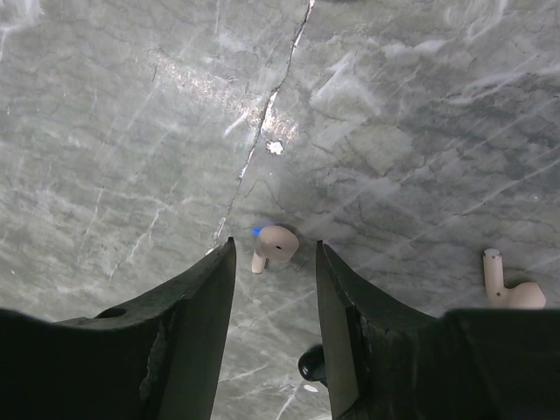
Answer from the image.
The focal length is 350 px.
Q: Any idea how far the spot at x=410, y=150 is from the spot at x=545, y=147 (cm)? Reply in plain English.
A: Straight-line distance, the spot at x=410, y=150 to the spot at x=545, y=147: 4.3 centimetres.
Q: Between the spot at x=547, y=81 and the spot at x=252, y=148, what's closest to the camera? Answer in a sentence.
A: Depth-wise, of the spot at x=547, y=81 and the spot at x=252, y=148, the nearer is the spot at x=547, y=81.
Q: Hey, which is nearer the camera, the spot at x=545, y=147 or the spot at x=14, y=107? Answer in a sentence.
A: Of the spot at x=545, y=147 and the spot at x=14, y=107, the camera is closer to the spot at x=545, y=147.
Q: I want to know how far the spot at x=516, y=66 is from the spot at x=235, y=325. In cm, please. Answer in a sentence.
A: The real-world distance between the spot at x=516, y=66 and the spot at x=235, y=325 is approximately 17.3 centimetres.
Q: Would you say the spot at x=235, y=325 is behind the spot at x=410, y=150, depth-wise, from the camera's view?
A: Yes.
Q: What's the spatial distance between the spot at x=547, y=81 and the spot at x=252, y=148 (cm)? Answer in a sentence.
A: The segment joining the spot at x=547, y=81 and the spot at x=252, y=148 has a length of 10.4 centimetres.
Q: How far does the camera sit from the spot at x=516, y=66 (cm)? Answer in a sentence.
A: The distance between the lens and the spot at x=516, y=66 is 10.6 centimetres.
